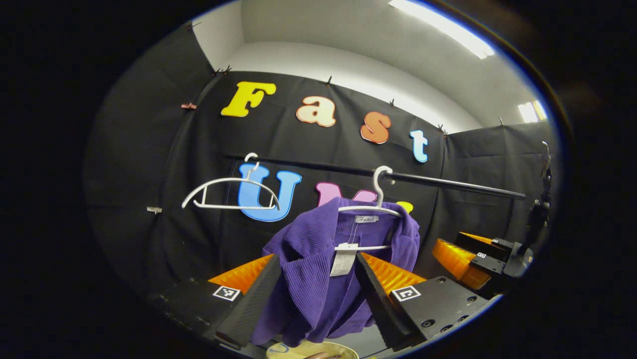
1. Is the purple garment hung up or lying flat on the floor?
Hung up
2. Measure the straight-line distance from the purple jacket @ (318, 278) to the black rail @ (448, 184). I need it in cm.
29.7 centimeters
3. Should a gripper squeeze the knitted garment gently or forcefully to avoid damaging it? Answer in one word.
Gently
4. Depth to the spot at pixel (262, 68), please. I need it in cm.
124.6 centimeters
5. Which sits closer to the camera, the black rail @ (448, 184) or the purple jacket @ (318, 278), in this frame?
the purple jacket
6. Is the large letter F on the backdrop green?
No, the letter F is yellow.
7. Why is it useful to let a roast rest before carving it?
Resting lets the juices settle back into the meat so fewer run out when it is cut.
